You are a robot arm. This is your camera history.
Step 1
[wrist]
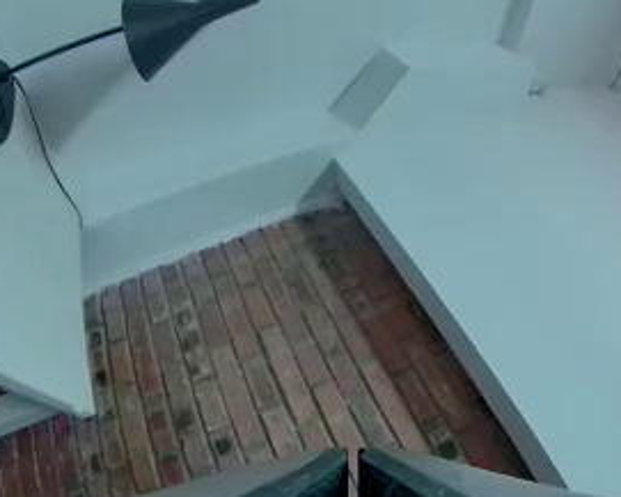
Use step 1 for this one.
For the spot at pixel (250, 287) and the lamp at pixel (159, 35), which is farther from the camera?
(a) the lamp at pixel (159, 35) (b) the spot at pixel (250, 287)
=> b
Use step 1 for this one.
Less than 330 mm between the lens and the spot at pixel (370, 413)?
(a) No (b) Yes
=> a
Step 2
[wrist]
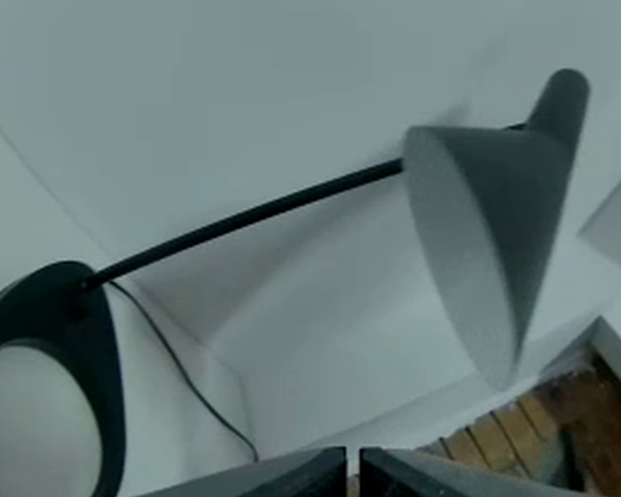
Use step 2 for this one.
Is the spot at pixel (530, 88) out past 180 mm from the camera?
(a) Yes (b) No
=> a
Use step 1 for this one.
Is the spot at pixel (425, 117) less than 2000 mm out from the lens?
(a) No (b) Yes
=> b
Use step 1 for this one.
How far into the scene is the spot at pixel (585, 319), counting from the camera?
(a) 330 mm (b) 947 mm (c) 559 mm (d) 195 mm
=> c
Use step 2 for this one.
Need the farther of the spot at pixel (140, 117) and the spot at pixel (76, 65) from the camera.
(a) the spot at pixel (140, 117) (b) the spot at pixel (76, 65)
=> a
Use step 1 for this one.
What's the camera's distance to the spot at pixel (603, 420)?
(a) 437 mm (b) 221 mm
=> a
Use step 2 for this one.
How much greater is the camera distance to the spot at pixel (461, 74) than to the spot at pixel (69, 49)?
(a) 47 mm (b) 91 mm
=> b
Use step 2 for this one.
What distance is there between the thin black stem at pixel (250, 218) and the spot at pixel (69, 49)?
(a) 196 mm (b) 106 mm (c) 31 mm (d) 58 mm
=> a
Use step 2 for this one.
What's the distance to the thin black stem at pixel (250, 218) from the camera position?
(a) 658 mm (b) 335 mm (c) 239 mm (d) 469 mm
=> c
